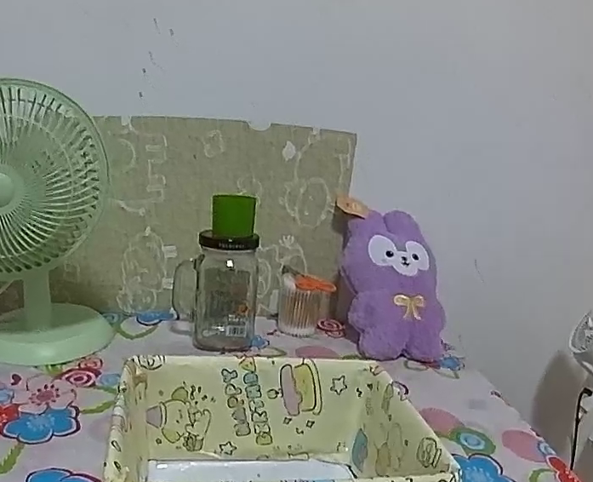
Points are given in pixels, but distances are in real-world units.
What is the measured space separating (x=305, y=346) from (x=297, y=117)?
0.319m

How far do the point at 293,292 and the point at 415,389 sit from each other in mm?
208

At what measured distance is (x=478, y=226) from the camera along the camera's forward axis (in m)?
0.825

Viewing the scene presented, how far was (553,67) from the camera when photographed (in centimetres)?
79.9

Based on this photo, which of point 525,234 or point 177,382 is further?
point 525,234

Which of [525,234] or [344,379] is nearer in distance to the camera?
[344,379]

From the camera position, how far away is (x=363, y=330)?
0.674m

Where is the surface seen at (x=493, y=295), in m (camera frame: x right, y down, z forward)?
(0.339, 0.076, 0.856)

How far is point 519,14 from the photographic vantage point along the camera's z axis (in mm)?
769

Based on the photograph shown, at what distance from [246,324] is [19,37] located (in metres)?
0.511

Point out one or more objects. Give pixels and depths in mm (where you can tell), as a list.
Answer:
- yellow fabric box [271, 475]
- glass jar [229, 292]
- green fan [12, 228]: 467 mm
- purple plush [395, 284]: 680 mm

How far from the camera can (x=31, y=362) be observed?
1.752 feet

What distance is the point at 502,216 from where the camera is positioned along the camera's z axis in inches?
32.73

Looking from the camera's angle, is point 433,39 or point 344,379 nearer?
point 344,379

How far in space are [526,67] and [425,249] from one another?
1.239 ft

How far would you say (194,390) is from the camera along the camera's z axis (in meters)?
0.365

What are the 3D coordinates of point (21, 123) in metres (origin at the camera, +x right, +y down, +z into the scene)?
(-0.252, -0.128, 0.450)

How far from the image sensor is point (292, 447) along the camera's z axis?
1.273 feet
